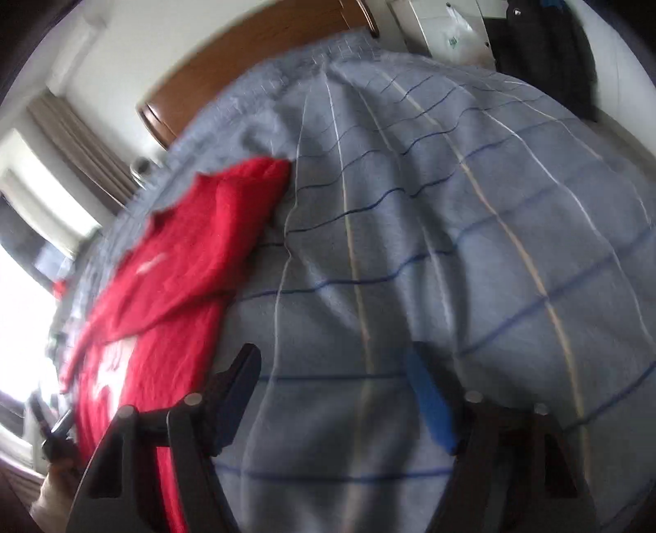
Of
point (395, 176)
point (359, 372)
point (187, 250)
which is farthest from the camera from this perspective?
point (187, 250)

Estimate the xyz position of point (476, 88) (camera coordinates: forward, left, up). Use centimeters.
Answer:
(15.9, -13.7, 18.3)

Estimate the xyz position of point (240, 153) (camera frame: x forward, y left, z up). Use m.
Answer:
(0.349, 0.147, 0.203)

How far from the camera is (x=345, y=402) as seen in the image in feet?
0.310

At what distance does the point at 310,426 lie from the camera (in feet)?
0.308

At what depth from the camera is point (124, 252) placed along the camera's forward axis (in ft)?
1.408

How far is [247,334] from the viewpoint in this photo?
13.5 centimetres

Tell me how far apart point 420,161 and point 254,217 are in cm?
12.7

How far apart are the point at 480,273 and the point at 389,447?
0.263ft

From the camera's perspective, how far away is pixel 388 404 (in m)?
0.088

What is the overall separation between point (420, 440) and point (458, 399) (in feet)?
0.077

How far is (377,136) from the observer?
0.634ft

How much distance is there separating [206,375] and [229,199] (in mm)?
135

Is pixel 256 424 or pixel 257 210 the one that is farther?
pixel 257 210

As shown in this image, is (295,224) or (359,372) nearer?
(359,372)

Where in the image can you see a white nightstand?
[442,26]

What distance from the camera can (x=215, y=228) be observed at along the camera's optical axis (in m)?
0.207

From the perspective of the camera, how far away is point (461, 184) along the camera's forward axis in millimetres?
129
